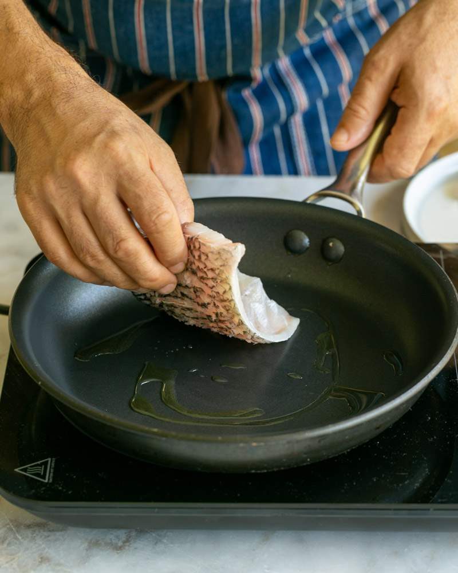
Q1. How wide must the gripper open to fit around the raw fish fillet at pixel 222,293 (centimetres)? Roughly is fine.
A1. 7 cm

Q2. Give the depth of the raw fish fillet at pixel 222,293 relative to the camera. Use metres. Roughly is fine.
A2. 0.65 m.

